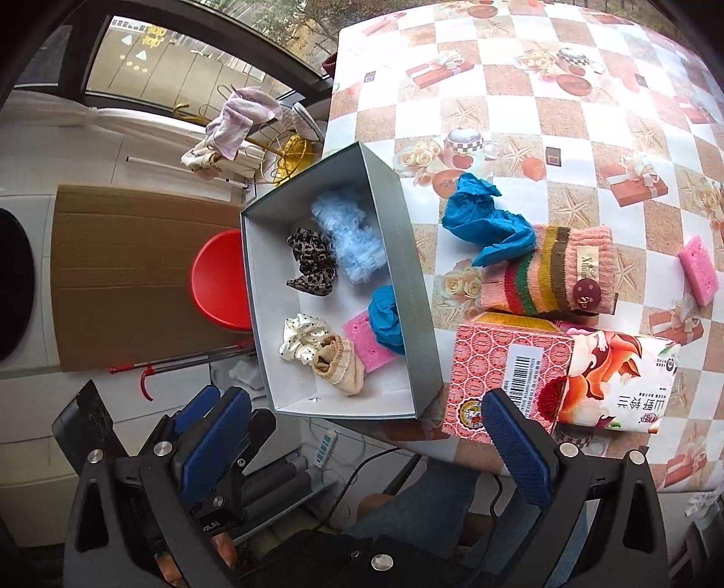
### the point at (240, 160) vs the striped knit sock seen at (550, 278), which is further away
The point at (240, 160)

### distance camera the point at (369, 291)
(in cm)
Roughly 36.6 centimetres

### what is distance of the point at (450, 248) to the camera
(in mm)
Roughly 312 millimetres

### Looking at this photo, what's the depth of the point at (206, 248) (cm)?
Roughly 67.7 centimetres

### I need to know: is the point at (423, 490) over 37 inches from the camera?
No

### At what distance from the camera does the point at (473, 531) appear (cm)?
Roughly 40.7 centimetres

